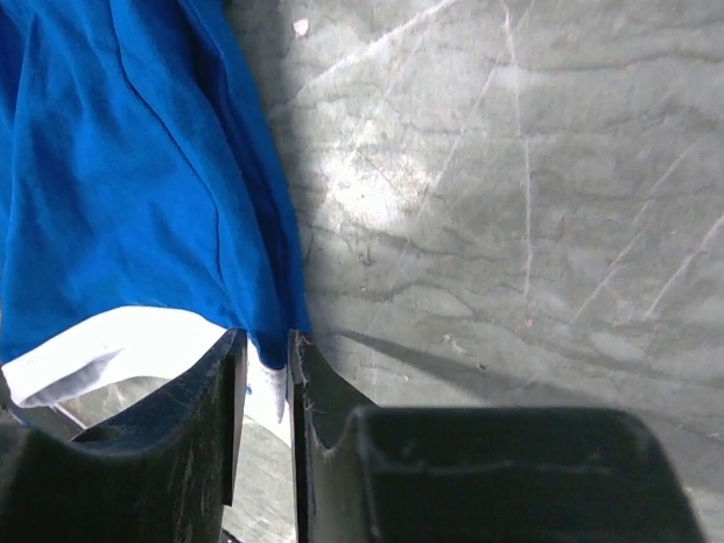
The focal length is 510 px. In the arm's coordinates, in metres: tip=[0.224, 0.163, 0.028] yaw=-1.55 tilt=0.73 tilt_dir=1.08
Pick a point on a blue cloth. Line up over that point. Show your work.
Blue cloth: pixel (95, 96)
Spot straight below the gripper: (268, 340)
Gap right in the picture ≈ -0.067 m
Gap up in the picture ≈ 0.061 m
Picture right, in the arm's axes = (cos(yaw), sin(yaw)) = (cos(-1.55), sin(-1.55)) = (0.021, -1.000)
Picture up, in the arm's axes = (-sin(yaw), cos(yaw)) = (1.000, 0.021)
Move = gap right · picture right + gap up · picture up = -0.067 · (0.021, -1.000) + 0.061 · (1.000, 0.021) = (0.060, 0.068) m
Goal = tip + move = (0.224, 0.163) + (0.060, 0.068) = (0.284, 0.231) m
Length of the move = √(0.060² + 0.068²) = 0.091 m
Lined up to begin with (within 0.02 m)? 0.091 ≥ 0.02, so no
